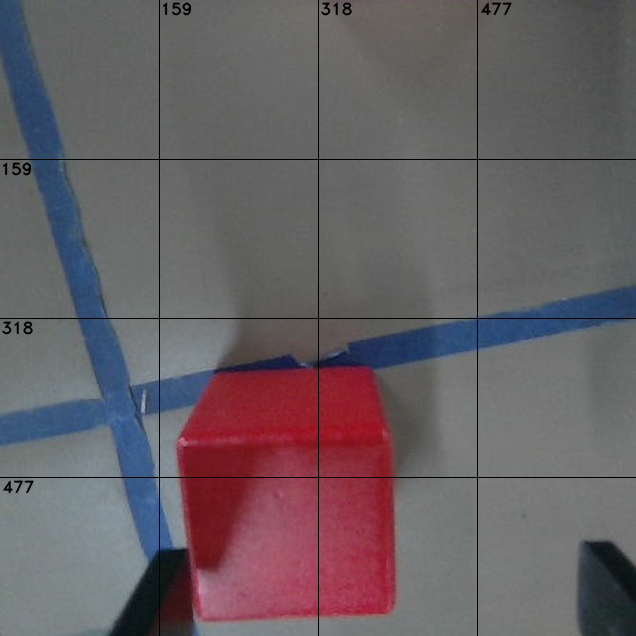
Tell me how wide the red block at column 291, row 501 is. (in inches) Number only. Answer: 1.9
